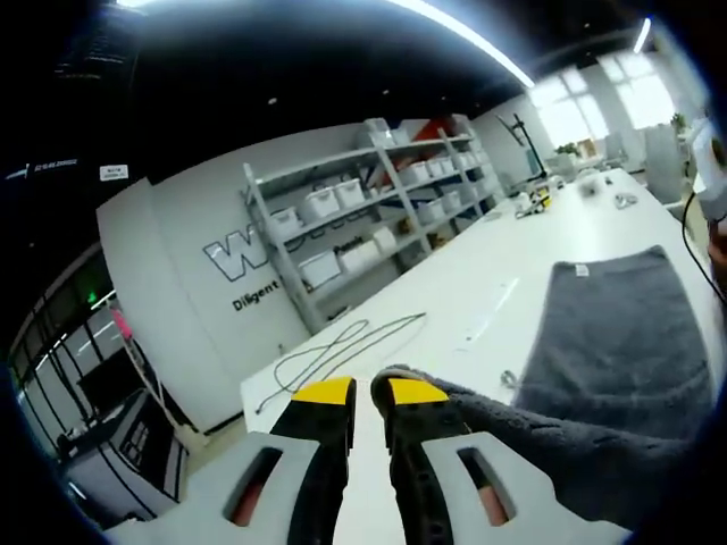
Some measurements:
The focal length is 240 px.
**In this picture, how far from the camera is the surface at (x=202, y=164) in centimetres?**
~209cm.

**Check whether the surface at (x=392, y=177) lies at a greater depth than the surface at (x=365, y=219). True or false?**
False.

**In terms of depth, which comes first from the camera: the surface at (x=275, y=311) or the surface at (x=422, y=194)?**
The surface at (x=275, y=311).

**Depth of the surface at (x=367, y=254) from the viewer in centimetres?**
~260cm.

